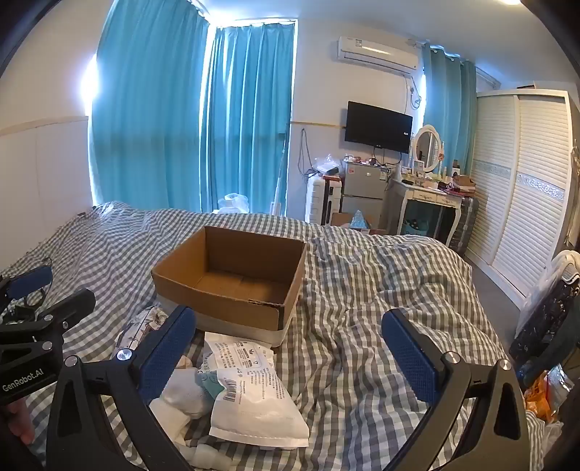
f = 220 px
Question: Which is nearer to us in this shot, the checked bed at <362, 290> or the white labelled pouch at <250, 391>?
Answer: white labelled pouch

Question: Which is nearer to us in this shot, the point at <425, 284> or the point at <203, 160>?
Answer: point at <425, 284>

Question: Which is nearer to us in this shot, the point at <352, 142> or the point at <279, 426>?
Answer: point at <279, 426>

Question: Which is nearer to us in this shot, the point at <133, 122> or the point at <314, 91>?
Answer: point at <133, 122>

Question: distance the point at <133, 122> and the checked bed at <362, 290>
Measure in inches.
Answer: 62.0

